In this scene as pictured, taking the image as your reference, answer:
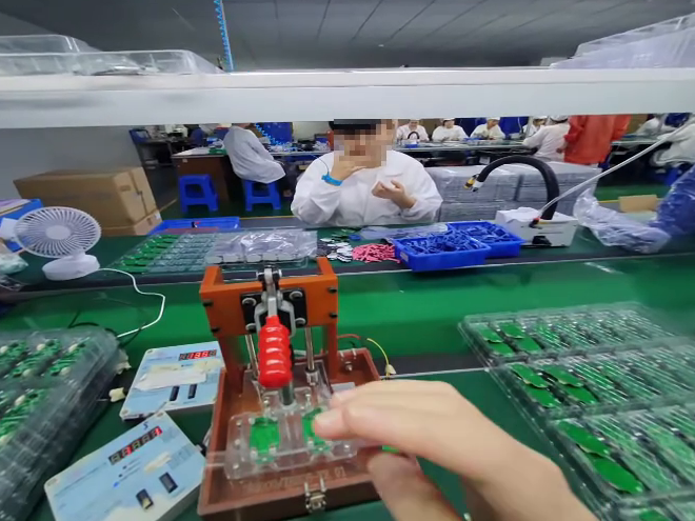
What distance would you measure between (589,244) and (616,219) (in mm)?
156

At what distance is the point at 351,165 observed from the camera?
1026 mm

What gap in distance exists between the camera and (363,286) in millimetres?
1053

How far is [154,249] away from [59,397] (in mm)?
640

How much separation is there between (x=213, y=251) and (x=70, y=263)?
362 millimetres

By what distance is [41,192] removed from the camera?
1.768m

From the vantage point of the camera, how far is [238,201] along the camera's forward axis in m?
4.015

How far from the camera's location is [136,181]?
207.3cm

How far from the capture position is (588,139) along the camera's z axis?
3.433 metres

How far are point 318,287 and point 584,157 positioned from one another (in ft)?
15.177

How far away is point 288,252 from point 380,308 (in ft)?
1.349

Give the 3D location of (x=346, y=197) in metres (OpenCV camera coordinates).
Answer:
(-0.008, -0.299, 1.137)

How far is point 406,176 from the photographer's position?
1.136 m

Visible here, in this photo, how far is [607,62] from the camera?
476 millimetres

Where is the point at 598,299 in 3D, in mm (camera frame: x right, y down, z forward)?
(862, 170, 1222)

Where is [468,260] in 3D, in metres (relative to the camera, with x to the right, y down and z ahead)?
(0.288, -0.004, 0.818)

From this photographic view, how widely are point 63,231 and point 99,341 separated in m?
0.481

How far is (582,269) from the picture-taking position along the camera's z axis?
114.8cm
